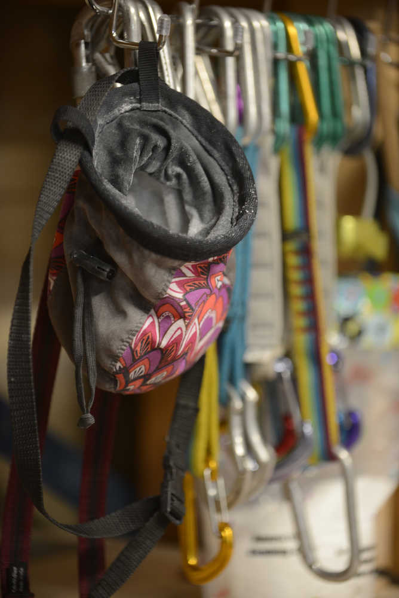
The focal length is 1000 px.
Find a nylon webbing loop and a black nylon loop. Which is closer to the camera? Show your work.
Nylon webbing loop: at (307, 294), depth ≈ 77.9 cm
Black nylon loop: at (149, 75), depth ≈ 60.7 cm
Depths: 60.7 < 77.9
Closer to the camera: black nylon loop
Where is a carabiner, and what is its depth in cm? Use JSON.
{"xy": [350, 519], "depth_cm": 76.8}
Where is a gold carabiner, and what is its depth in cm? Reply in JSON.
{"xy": [192, 542], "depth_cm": 74.4}
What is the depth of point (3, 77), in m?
0.883
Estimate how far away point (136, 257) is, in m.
0.583
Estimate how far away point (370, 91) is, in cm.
81.7
